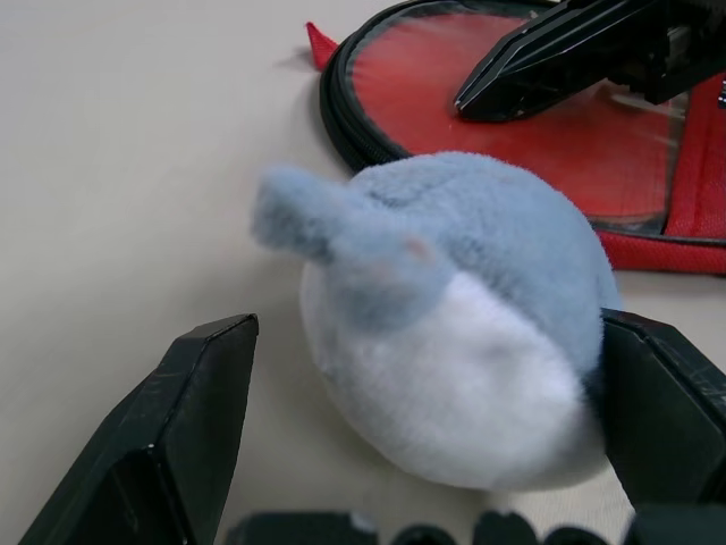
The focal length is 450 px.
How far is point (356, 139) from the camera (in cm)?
16.7
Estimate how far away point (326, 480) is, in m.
0.092
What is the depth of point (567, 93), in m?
0.176
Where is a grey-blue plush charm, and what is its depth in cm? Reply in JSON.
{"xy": [454, 319], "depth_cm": 7.4}
